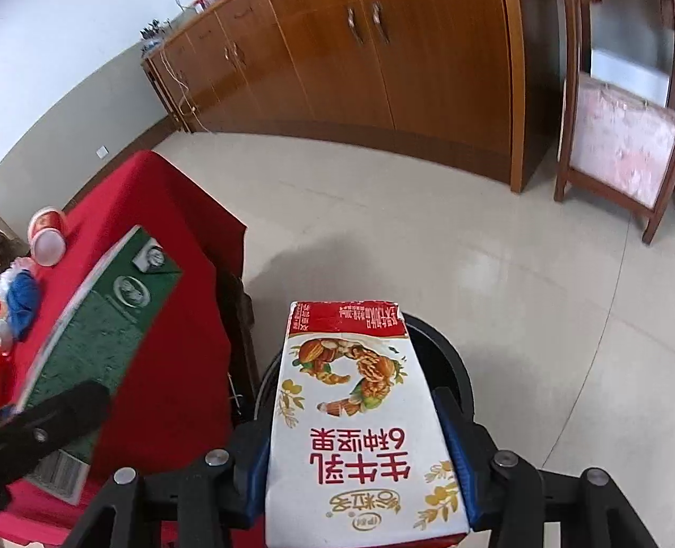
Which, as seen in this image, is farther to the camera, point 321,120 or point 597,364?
point 321,120

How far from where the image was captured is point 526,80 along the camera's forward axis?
0.549 m

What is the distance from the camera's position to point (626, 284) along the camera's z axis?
1.710ft

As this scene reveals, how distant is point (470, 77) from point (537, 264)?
47.6 cm

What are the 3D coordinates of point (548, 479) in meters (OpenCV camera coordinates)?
(0.057, 0.054, 0.061)

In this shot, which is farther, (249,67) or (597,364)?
(249,67)

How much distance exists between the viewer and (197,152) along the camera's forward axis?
1795 mm

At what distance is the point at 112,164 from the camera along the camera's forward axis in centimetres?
224.6

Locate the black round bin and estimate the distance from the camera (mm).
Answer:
(454, 365), 317 mm

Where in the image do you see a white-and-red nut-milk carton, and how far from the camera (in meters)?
[361,423], 0.093 meters

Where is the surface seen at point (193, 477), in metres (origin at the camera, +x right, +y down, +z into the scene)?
(-0.038, 0.050, 0.065)

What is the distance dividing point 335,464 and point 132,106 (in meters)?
3.130

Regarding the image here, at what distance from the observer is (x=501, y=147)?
73.7 centimetres

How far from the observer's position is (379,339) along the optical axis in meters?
0.130

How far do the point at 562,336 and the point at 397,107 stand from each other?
2.516 ft

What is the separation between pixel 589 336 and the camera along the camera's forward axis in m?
0.491

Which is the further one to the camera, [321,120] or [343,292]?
[321,120]

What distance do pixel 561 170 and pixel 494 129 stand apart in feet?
0.659

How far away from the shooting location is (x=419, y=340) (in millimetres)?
365
